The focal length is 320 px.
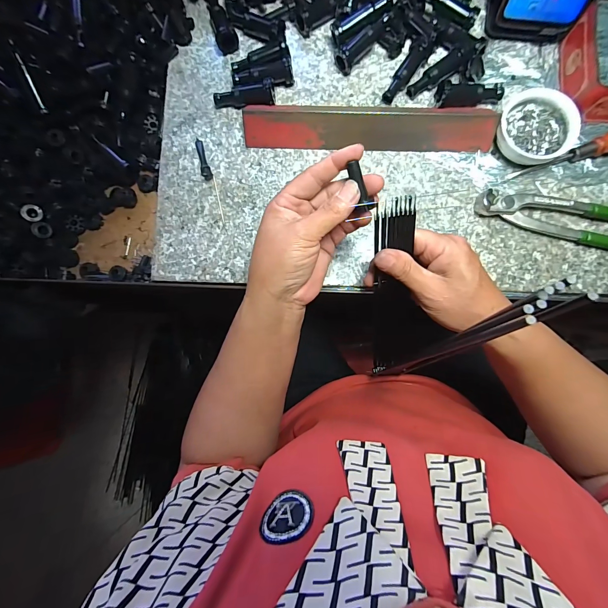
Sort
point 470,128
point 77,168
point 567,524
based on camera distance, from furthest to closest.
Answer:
1. point 77,168
2. point 470,128
3. point 567,524

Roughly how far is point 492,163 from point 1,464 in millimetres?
1642

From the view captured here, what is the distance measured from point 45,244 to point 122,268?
9.0 cm

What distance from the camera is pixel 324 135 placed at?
339 millimetres

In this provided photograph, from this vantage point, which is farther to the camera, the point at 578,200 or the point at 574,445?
the point at 578,200

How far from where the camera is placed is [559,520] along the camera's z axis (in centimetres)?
19.5

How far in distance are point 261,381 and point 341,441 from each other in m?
0.083

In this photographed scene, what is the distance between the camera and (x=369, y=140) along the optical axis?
0.341m

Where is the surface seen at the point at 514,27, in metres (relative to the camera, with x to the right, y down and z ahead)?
(0.222, -0.292, 0.335)

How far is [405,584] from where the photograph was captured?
0.164 metres

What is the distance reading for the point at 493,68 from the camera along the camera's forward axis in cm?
35.1

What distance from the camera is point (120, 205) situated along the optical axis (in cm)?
37.6

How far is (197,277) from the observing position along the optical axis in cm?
34.3

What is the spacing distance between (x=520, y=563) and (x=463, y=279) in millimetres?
177

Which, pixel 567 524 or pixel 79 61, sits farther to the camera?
pixel 79 61

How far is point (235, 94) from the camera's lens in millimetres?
344

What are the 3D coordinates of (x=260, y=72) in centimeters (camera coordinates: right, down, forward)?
(-4.7, -25.0, 34.2)

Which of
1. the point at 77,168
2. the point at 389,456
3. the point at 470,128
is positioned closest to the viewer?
the point at 389,456

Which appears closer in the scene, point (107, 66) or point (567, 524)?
point (567, 524)

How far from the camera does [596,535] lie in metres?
0.184

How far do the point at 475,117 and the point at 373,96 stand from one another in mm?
110

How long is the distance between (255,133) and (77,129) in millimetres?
212

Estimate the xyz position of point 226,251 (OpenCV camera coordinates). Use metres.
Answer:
(-0.083, -0.056, 0.344)
